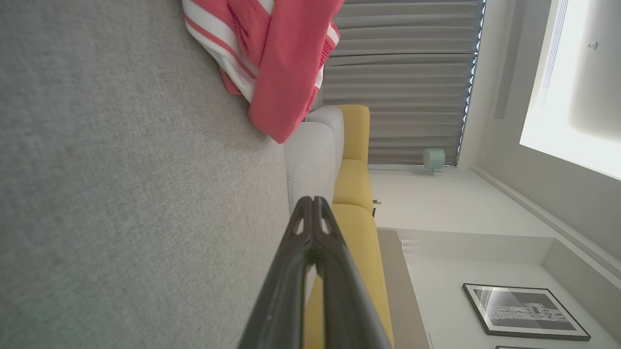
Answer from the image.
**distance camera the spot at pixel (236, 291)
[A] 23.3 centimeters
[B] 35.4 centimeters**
[A] 23.3 centimeters

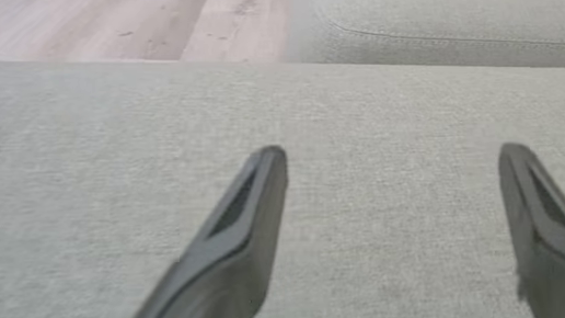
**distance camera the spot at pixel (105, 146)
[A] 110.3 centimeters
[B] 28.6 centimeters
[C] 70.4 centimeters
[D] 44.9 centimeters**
[B] 28.6 centimeters

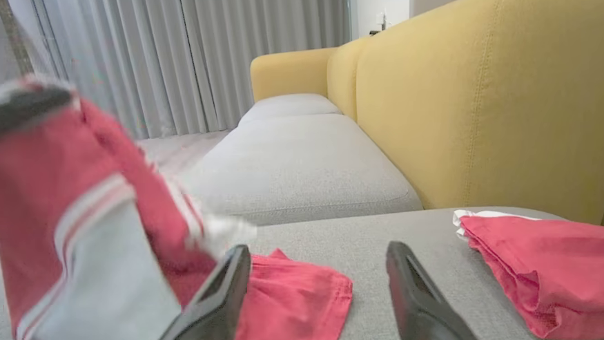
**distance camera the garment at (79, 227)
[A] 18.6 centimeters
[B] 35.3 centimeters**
[A] 18.6 centimeters

